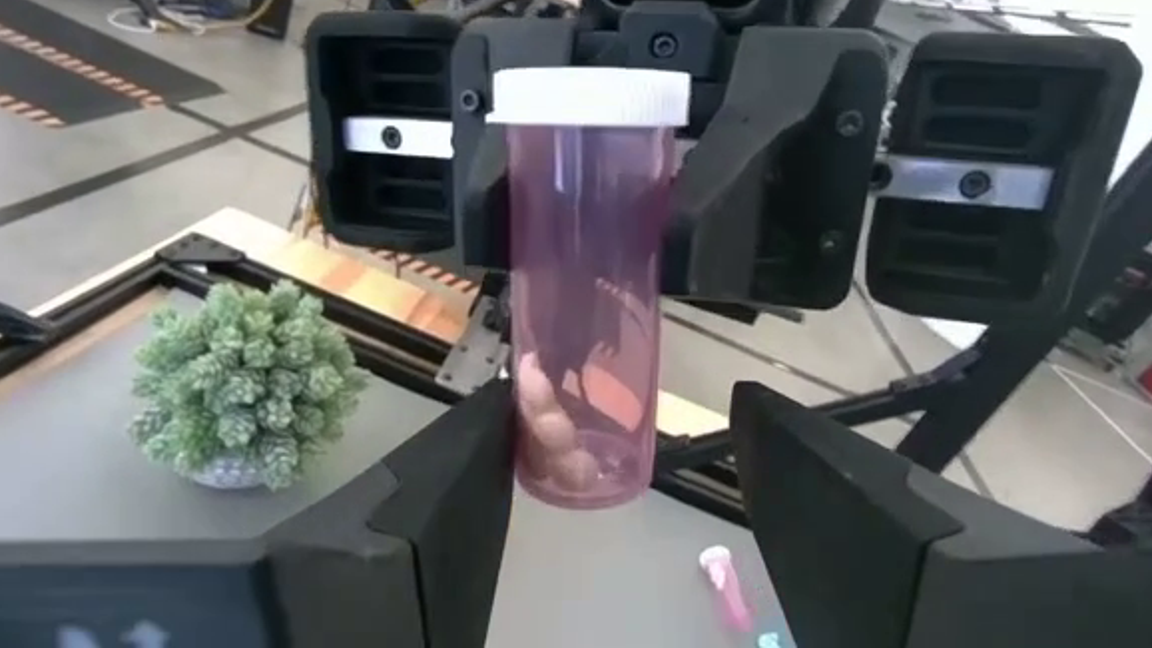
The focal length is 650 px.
right or left: where does the bottle have to go to get to the small green plant?

left

Imagine someone sliding the small green plant over to the white cap at pixel (543,96). Right or left, in the image?

right

Image-space vertical direction of the small green plant relative to the bottle: up or down?

down

Does sliding the small green plant across to the white cap at pixel (543,96) bring it closer to the camera or take it farther from the camera?

closer

